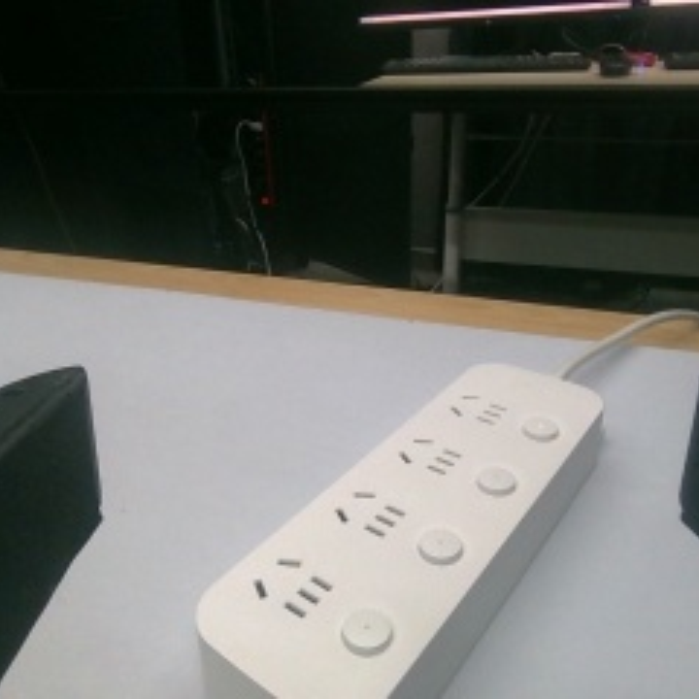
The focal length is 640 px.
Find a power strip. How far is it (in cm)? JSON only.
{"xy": [350, 613], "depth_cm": 18.9}
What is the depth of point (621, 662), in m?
0.204
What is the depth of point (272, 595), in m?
0.197
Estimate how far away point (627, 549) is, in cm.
24.8
